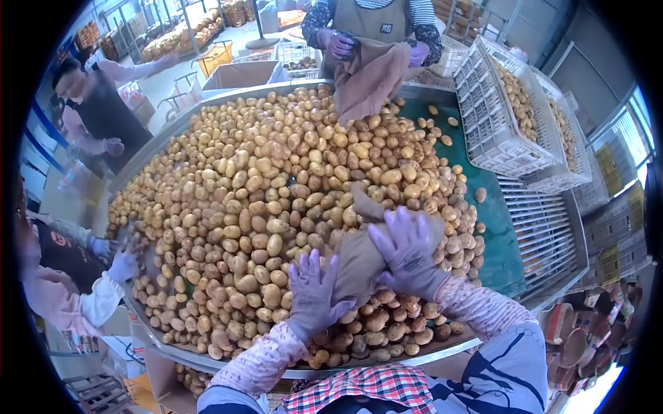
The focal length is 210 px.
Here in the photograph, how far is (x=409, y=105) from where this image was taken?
2.635 ft

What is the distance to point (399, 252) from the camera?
35.2 centimetres

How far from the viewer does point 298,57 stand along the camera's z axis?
55.58 inches

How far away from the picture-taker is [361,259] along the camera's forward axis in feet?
1.164

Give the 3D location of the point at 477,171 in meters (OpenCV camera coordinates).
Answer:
(0.549, -0.158, 0.697)

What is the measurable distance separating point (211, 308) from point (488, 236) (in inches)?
35.02

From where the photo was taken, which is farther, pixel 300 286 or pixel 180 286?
pixel 180 286

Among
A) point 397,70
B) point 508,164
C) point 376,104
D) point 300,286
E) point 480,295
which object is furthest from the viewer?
point 508,164

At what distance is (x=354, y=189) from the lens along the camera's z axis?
0.443m

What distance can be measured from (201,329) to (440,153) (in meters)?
1.004

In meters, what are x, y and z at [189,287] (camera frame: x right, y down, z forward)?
(-0.444, 0.230, 0.490)

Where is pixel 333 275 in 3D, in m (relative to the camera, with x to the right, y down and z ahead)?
(-0.009, 0.119, 0.383)

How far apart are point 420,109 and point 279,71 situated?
0.708m

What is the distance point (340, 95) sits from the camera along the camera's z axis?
0.578 metres

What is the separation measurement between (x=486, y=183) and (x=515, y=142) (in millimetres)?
236

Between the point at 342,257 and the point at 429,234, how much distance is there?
16.9 centimetres

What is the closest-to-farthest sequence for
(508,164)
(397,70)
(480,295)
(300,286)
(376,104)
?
(480,295)
(300,286)
(397,70)
(376,104)
(508,164)

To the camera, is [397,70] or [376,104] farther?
[376,104]

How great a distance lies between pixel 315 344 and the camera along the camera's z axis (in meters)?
0.427

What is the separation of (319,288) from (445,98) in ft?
3.037

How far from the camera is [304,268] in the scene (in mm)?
405

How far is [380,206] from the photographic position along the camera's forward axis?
41.9 cm
